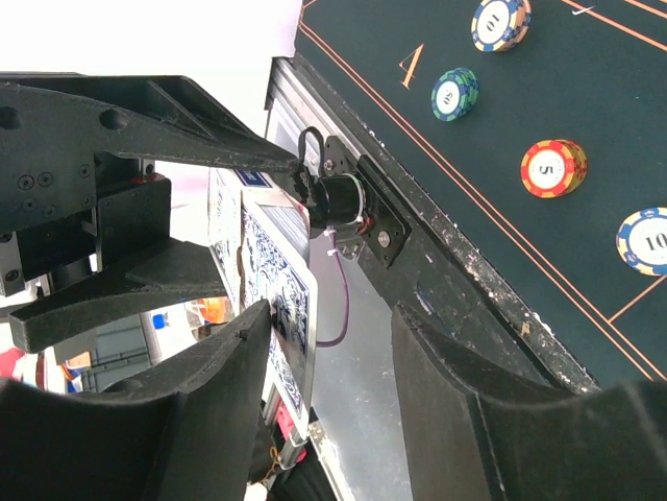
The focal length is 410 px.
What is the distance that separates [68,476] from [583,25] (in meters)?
0.347

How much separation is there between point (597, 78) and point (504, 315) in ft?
0.665

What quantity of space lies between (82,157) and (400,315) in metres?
0.146

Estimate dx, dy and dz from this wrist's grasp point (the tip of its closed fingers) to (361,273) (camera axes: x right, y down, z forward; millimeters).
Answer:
(39, 7, 417)

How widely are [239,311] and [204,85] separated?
0.578 m

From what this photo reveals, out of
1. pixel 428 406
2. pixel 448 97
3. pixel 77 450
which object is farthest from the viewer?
pixel 448 97

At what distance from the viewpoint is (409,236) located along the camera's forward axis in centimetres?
46.8

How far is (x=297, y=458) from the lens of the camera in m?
0.943

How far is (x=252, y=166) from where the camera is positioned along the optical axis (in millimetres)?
183

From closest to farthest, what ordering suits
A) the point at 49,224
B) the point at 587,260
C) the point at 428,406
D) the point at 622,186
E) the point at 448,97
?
the point at 428,406 < the point at 49,224 < the point at 622,186 < the point at 587,260 < the point at 448,97

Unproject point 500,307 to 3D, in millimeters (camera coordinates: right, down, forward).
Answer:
(154, 48, 376)

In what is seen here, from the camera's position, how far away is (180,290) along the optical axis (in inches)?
8.23

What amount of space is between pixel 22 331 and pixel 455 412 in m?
0.187

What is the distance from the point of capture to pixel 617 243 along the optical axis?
0.260 meters

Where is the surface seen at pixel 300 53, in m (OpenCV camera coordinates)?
(-0.050, -0.298, 0.604)

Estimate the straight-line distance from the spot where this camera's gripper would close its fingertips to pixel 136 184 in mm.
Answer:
122

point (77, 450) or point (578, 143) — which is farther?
point (578, 143)

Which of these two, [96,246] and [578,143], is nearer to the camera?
[96,246]

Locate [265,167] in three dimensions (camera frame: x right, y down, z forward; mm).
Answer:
(-31, -40, 186)

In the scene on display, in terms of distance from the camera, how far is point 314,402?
31.35 inches

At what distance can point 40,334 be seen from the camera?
0.587 feet

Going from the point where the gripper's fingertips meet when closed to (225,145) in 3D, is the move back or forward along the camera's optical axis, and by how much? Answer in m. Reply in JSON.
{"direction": "forward", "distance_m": 0.031}

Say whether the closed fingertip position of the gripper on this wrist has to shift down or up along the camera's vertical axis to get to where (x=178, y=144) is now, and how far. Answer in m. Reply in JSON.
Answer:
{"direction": "up", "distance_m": 0.066}

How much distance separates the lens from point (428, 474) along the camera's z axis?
0.088m

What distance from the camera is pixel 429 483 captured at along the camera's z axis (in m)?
0.087

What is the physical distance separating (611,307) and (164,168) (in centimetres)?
68.4

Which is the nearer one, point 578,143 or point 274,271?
point 274,271
